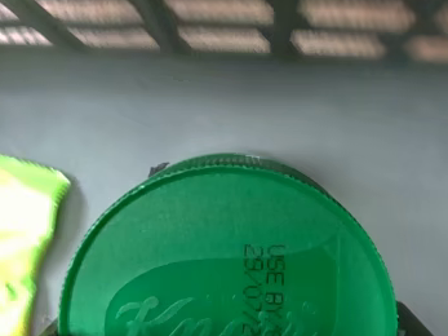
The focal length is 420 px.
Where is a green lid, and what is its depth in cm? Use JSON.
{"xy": [227, 303], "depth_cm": 6.7}
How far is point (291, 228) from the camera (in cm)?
6.8
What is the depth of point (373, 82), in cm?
15.2
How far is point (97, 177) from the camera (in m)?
0.164
